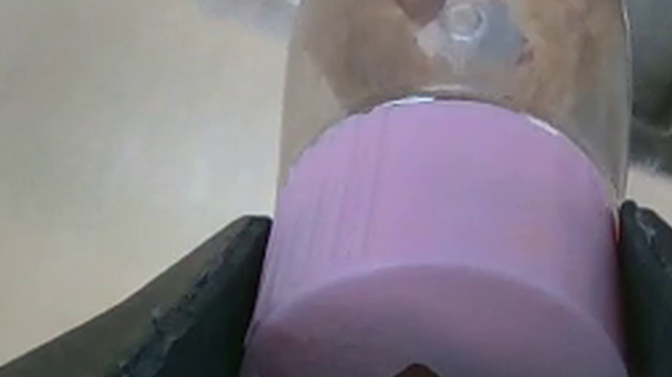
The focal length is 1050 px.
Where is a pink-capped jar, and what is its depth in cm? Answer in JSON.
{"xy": [434, 370], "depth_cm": 11.7}
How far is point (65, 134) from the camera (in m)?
0.37
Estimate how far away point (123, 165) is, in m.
0.37
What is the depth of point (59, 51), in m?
0.37
